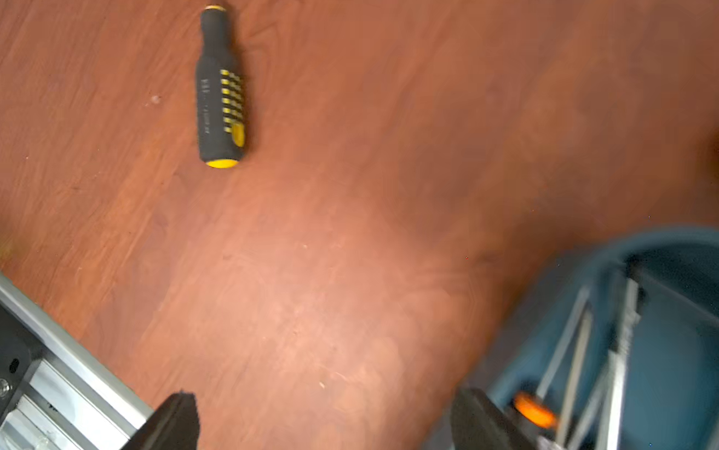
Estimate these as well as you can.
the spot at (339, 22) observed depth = 9.1 inches.
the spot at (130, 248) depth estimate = 9.7 inches.
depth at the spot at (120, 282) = 9.8 inches.
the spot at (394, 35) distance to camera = 9.0 inches.
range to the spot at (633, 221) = 8.6 inches.
